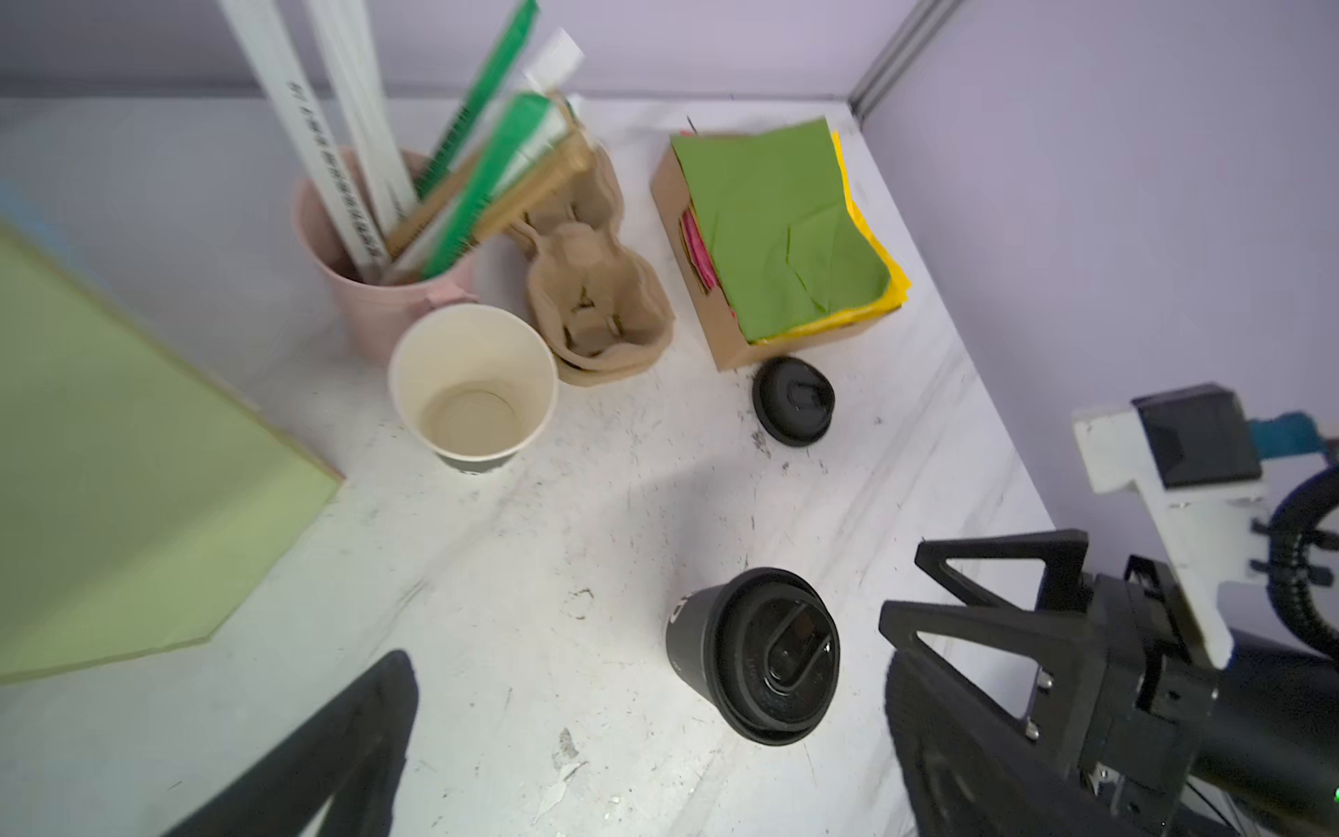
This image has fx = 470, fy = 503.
**Question:** What's the depth of the cup at column 471, row 361 in this frame?
**Answer:** Approximately 12.9 in.

**Question:** Depth reading at the black lid at column 792, row 390?
**Answer:** Approximately 18.2 in.

**Question:** the black lid at column 792, row 390 how wide
**Answer:** Approximately 3.3 in.

